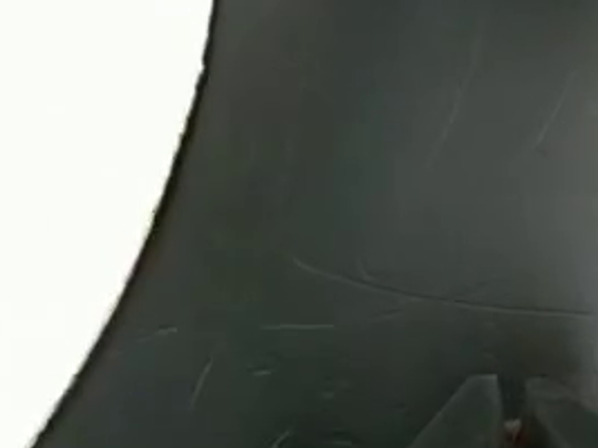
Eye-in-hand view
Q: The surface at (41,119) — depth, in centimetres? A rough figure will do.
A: 16 cm
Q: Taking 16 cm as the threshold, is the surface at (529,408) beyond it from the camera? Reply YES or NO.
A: NO
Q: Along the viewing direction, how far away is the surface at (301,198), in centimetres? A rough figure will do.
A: 15 cm
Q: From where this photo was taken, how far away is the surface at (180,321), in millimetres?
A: 149 mm
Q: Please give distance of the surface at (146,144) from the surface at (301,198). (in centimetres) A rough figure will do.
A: 3 cm
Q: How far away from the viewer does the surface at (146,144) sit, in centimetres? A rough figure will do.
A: 16 cm
